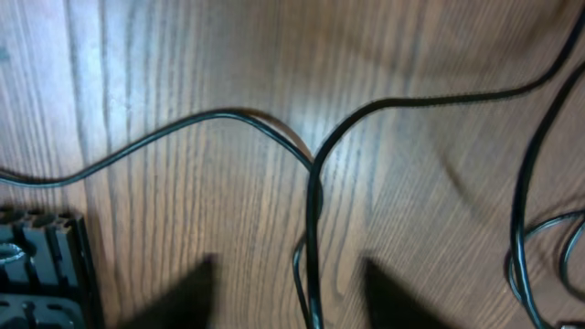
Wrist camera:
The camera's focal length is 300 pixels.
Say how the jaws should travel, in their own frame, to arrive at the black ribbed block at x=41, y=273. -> You'd move 17.7 cm to the left, 8.8 cm down and 8.1 cm forward.
